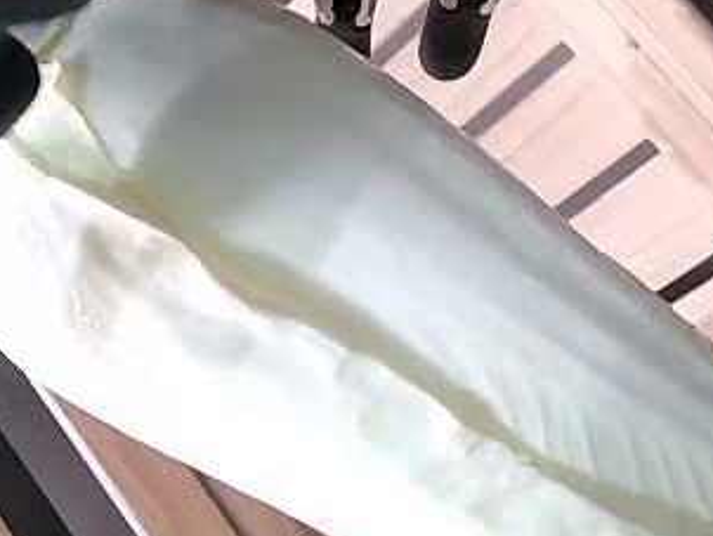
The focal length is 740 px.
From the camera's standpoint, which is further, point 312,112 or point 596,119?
point 596,119

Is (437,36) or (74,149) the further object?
(437,36)

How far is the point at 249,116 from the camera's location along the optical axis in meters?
0.095

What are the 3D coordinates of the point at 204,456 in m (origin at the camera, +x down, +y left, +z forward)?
(0.026, 0.021, 0.100)

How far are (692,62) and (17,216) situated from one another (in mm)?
349

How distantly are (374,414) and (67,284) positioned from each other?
0.041m

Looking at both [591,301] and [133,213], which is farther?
[591,301]

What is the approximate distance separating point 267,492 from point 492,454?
0.103 feet

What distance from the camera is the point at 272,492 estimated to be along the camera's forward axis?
104 millimetres

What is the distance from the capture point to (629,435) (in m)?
0.111

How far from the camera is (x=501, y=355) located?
102 mm

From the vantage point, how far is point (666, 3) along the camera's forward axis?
1.139 feet

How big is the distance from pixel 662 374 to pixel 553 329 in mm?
22

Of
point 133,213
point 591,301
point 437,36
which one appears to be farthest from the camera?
point 437,36

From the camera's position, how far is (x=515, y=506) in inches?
4.17

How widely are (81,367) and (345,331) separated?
0.033m

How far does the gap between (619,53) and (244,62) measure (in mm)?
353

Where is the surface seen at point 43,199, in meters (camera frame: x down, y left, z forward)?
(-0.008, 0.037, 0.086)

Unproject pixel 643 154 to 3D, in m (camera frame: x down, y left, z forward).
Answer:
(-0.069, -0.173, 0.475)

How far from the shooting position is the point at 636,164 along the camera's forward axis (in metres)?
0.476

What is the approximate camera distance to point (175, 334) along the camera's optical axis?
0.287 ft

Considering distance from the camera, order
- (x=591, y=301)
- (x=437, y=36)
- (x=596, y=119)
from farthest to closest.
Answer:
1. (x=596, y=119)
2. (x=437, y=36)
3. (x=591, y=301)

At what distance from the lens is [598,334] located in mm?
110
